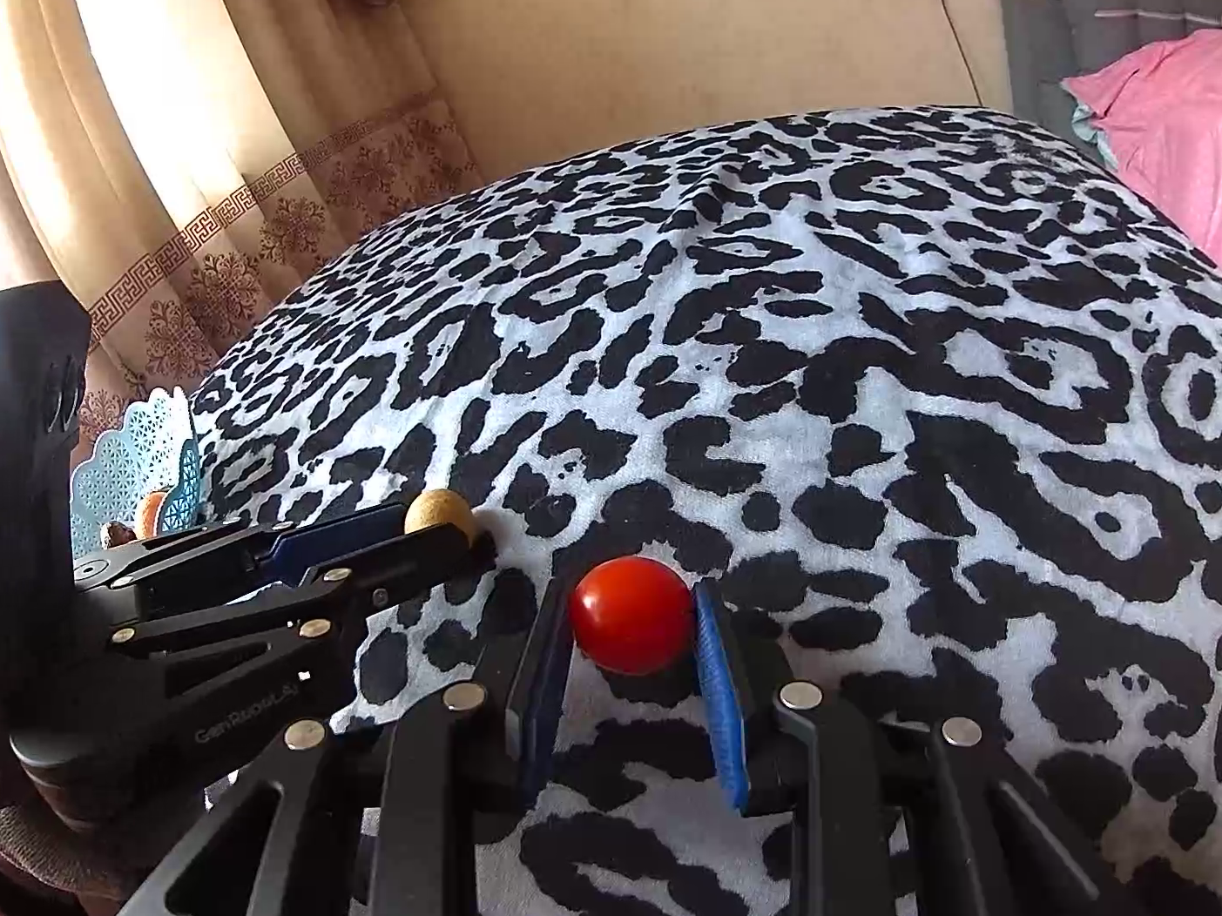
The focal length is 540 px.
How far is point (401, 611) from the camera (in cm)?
17.3
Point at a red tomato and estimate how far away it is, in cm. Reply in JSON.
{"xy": [629, 612], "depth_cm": 10.9}
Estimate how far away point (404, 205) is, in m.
1.22
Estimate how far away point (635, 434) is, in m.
0.19
